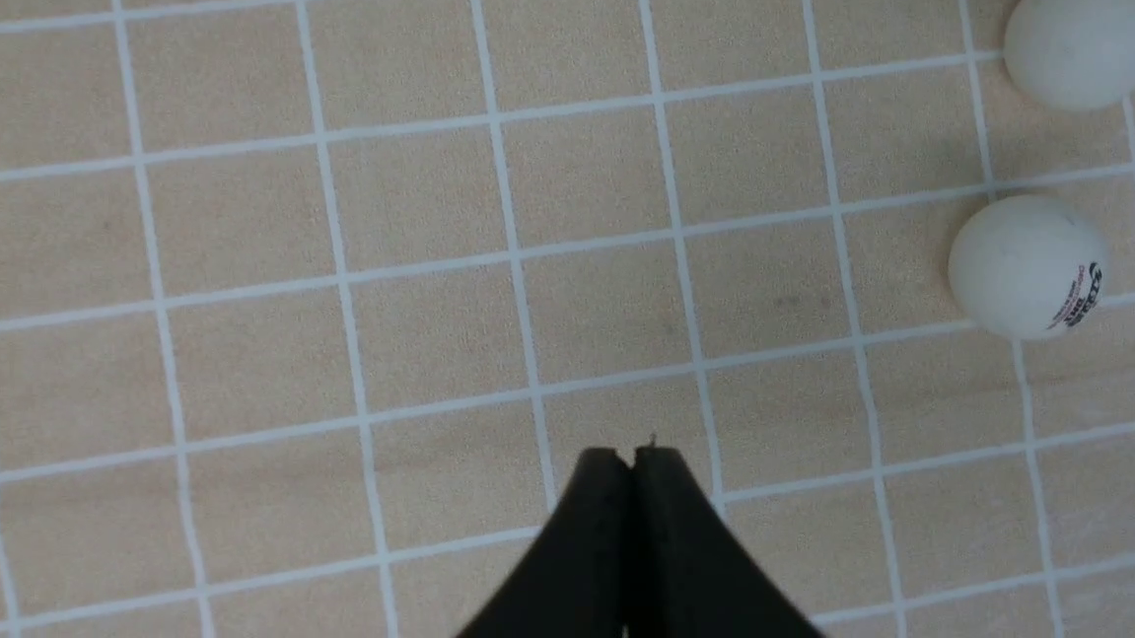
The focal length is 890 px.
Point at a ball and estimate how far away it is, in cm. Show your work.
Location: (1028, 259)
Endpoints: (1028, 194), (1028, 339)
Span in pixels = 339 - 194 = 145 px
Physical span ≈ 3.9 cm
Depth = focal length · physical span / span in pixels = 890 · 3.9 / 145 = 23.9 cm
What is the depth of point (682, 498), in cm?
9.9
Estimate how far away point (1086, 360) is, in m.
0.27
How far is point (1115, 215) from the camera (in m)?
0.27
